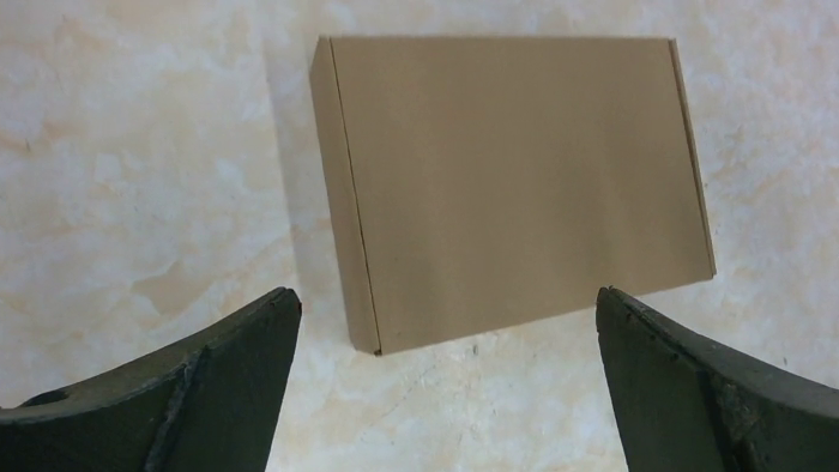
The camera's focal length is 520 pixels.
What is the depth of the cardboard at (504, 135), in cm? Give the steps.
True span ≈ 17.8 cm
Opposite edges: (488, 37), (535, 318)
Span in the image = √((535 − 488)² + (318 − 37)²) = 285 px
Distance = focal length × true span ÷ span in the image = 520 × 17.8 ÷ 285 = 32.5 cm
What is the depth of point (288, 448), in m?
0.319
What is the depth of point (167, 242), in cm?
30.6
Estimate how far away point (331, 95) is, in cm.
29.3
